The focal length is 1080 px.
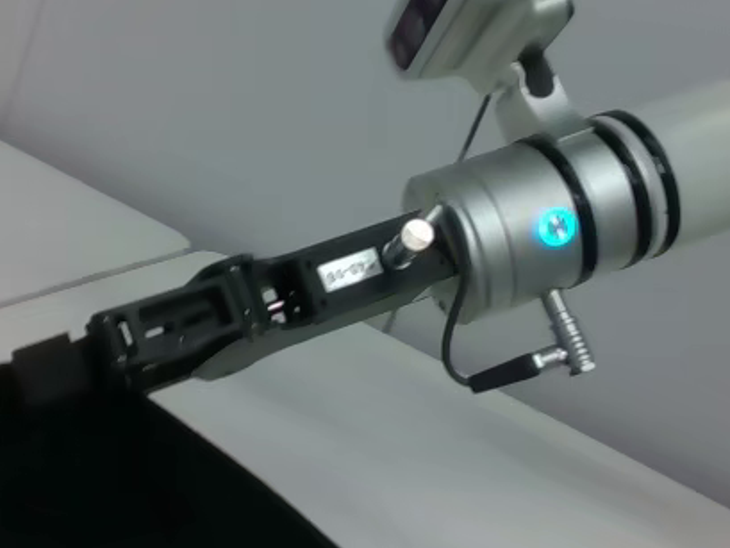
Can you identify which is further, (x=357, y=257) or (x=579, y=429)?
(x=579, y=429)

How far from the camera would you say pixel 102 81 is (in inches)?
36.09

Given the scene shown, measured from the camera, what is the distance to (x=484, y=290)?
1.369 ft

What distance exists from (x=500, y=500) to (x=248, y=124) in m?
0.390

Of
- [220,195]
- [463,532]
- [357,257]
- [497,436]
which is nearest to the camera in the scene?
[357,257]

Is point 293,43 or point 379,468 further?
point 293,43

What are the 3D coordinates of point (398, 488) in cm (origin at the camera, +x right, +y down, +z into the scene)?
(1.9, 12.1, 62.0)

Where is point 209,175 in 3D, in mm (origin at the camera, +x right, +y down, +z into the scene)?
(-131, -83, 910)

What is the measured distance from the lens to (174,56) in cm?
89.7

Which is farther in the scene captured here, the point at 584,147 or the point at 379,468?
the point at 379,468

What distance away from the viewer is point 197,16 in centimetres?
88.5

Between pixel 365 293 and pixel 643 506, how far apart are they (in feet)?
1.376

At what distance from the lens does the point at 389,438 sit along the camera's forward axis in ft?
2.232

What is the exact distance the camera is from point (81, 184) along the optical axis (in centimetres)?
90.6

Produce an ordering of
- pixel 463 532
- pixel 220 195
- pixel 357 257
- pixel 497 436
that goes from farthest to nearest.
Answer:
1. pixel 220 195
2. pixel 497 436
3. pixel 463 532
4. pixel 357 257

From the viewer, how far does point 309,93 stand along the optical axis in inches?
34.43

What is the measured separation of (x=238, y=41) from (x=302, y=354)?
0.283 metres

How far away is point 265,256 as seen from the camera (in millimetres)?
914

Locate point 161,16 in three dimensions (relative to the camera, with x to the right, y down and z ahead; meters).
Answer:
(-0.169, -0.214, 0.892)

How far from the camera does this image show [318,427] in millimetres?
651

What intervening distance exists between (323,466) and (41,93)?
49.3cm

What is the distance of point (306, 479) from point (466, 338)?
0.323 m

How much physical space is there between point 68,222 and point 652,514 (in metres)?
0.461
